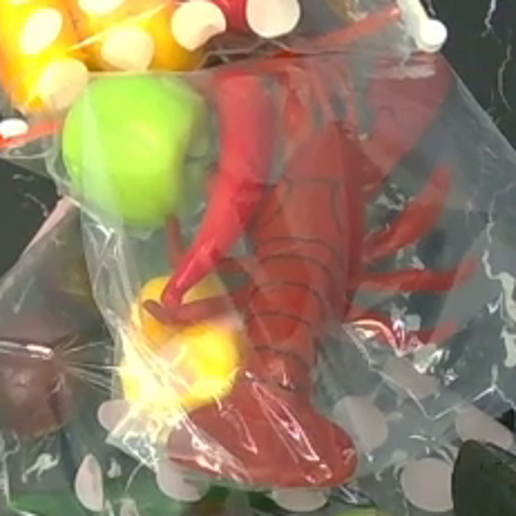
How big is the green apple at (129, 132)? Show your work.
Real size ≈ 7.4 cm
Opposite edges: (110, 216), (143, 75)
Apparent size = √((143 − 110)² + (216 − 75)²) = 145 px
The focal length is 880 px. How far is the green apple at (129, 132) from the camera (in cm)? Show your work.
Distance from the camera = focal length × real size / apparent size = 880 × 7.4 / 145 = 44.9 cm
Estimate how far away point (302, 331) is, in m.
0.383
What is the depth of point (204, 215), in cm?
42.2
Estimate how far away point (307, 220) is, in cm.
39.6
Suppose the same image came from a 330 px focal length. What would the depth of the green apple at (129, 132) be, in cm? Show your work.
Distance from the camera = focal length × real size / apparent size = 330 × 7.4 / 145 = 16.8 cm
